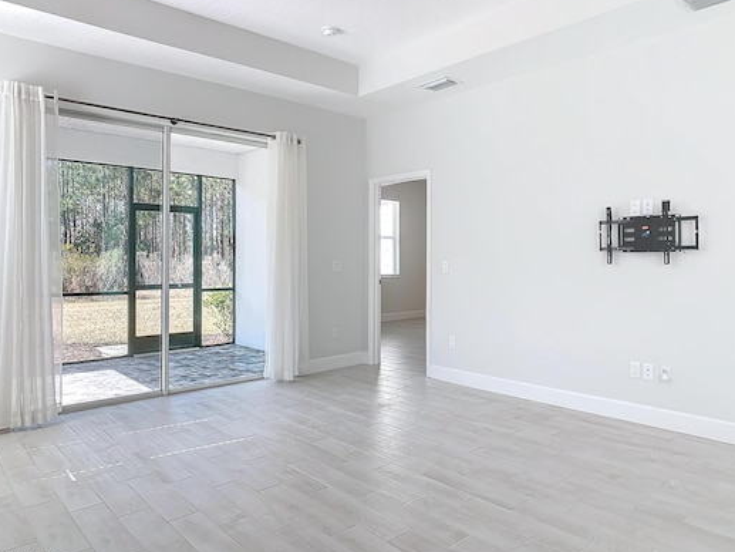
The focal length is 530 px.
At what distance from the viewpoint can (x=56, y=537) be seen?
2.47 m

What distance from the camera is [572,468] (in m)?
3.22

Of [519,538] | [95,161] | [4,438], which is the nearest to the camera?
[519,538]

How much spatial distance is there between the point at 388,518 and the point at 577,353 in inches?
99.9

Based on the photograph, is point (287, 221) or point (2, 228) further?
point (287, 221)

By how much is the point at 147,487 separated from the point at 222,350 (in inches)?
110

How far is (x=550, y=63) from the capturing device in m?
4.44

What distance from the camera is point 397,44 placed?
15.9ft

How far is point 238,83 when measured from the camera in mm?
5082

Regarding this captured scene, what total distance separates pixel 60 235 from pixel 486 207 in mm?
3701

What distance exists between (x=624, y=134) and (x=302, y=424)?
3382 mm

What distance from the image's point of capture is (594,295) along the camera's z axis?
4.35 meters

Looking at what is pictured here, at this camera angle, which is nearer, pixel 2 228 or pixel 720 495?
pixel 720 495

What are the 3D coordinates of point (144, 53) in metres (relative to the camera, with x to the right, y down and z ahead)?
(-1.83, -1.83, 4.31)

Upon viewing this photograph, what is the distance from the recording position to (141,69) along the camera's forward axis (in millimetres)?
4611

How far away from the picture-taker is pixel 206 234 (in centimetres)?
537

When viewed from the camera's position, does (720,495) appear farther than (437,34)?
No

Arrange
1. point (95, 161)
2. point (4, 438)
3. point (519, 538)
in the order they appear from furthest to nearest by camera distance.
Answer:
point (95, 161) → point (4, 438) → point (519, 538)

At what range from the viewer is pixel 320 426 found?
4.04 metres

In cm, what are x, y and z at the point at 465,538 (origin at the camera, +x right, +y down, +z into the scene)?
(44, 117, 243)

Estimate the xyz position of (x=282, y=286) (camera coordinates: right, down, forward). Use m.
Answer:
(-0.87, 0.10, 5.49)

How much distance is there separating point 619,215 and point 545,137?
3.19 ft

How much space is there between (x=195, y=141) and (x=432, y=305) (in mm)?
2929
